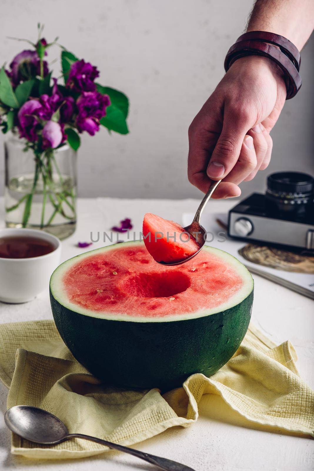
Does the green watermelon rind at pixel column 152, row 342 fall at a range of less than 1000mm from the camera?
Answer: yes
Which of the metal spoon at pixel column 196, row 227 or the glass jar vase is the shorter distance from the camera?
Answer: the metal spoon
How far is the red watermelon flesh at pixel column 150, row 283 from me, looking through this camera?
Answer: ~811mm
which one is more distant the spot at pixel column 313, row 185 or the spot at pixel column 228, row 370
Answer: the spot at pixel column 313, row 185
